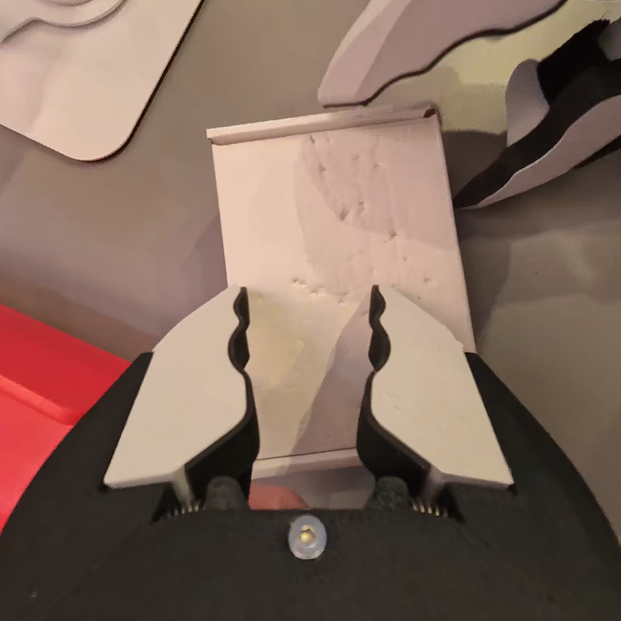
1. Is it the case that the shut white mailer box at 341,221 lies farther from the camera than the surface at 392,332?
yes
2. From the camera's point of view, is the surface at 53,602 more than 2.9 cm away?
yes
